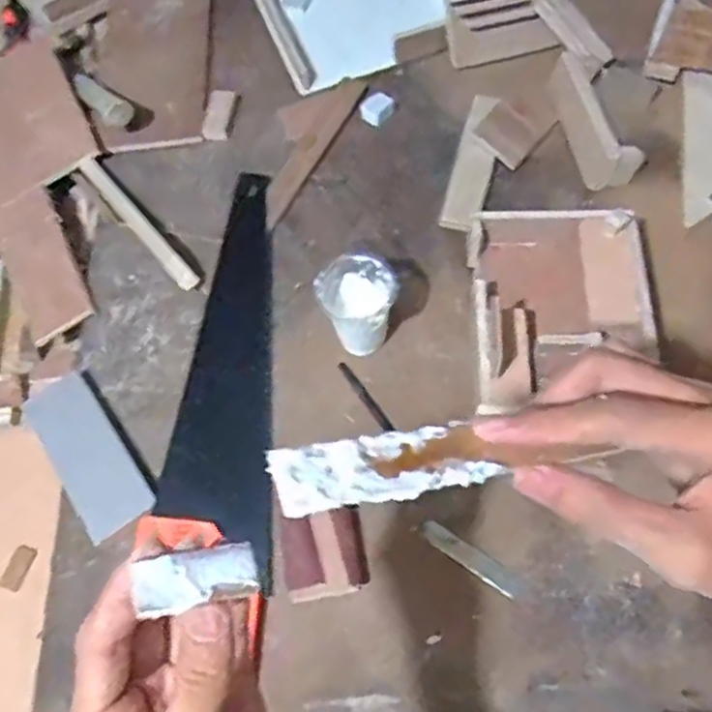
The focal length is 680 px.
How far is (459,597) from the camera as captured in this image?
0.563m

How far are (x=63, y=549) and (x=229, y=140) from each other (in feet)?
1.711

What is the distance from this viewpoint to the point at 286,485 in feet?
0.745

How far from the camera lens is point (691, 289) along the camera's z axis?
0.668 meters

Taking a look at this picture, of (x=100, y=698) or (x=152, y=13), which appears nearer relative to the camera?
(x=100, y=698)

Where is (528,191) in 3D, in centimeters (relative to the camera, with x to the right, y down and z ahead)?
(19.2, -18.3, 75.3)

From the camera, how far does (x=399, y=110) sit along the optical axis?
2.688ft

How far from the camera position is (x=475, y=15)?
0.813 meters

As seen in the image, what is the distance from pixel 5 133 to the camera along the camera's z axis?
2.734 feet

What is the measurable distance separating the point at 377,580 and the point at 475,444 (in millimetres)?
345

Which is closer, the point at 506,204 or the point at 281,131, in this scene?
the point at 506,204

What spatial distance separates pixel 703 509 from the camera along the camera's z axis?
25.3 centimetres

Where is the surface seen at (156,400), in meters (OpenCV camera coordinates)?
(-0.197, 0.044, 0.669)

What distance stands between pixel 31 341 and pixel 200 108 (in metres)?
0.356

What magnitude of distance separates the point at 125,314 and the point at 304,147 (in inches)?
10.52

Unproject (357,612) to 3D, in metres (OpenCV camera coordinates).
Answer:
(0.001, 0.211, 0.557)

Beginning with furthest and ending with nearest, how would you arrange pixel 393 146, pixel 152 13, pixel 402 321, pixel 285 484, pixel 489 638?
1. pixel 152 13
2. pixel 393 146
3. pixel 402 321
4. pixel 489 638
5. pixel 285 484

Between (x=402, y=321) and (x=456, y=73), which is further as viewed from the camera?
(x=456, y=73)

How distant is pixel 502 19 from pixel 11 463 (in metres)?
0.746

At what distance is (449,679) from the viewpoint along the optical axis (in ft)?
1.752

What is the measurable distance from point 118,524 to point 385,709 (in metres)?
0.276

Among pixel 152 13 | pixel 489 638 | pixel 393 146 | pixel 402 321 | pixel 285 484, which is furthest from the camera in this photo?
pixel 152 13

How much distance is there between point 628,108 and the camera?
0.770 metres
